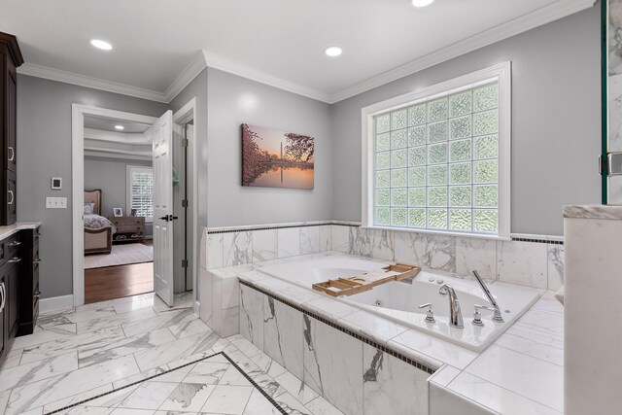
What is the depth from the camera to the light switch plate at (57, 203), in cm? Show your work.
Opposite edges: (45, 202), (67, 203)
True span across the view ~ 21.1 cm
Span in the image = sqrt((67 - 45)**2 + (203 - 202)**2) = 22 px
Focal length ~ 300 px
Depth = focal length * true span / span in the image = 300 * 21.1 / 22 = 287.7 cm
